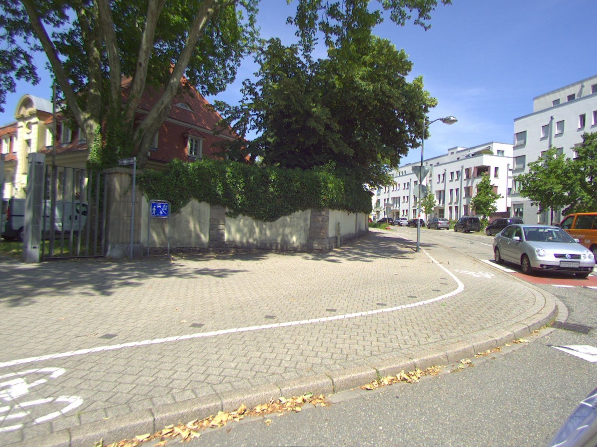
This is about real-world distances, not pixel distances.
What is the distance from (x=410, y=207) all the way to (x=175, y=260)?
72.3m

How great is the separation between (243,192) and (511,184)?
182 ft

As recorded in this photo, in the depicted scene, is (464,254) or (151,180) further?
(464,254)

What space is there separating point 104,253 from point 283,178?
267 inches

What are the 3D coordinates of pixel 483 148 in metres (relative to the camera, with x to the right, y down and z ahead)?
(30.03, -11.72, 60.25)

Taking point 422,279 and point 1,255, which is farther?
point 1,255

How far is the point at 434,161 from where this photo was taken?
73.1 metres

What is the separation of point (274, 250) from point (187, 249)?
3283mm

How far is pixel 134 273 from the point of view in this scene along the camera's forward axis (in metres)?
8.86

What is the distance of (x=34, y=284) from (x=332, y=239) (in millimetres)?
10518

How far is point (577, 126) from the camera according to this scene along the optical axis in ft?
127

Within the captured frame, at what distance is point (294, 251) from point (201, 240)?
3558 millimetres

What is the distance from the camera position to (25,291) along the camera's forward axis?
21.4 ft

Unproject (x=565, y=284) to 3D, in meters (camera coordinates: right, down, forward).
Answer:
(6.65, 1.46, 9.32)

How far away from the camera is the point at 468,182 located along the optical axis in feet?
195

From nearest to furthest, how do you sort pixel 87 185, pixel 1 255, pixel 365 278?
pixel 365 278
pixel 1 255
pixel 87 185

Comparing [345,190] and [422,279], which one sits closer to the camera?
[422,279]

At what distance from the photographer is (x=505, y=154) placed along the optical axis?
57125mm

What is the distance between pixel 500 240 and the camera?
13.5 meters

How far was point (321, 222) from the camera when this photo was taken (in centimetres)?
1438

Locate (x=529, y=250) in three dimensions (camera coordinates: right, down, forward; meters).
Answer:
(6.85, 0.78, 11.08)

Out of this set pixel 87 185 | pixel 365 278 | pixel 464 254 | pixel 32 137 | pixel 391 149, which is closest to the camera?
pixel 365 278

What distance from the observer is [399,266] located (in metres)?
11.4
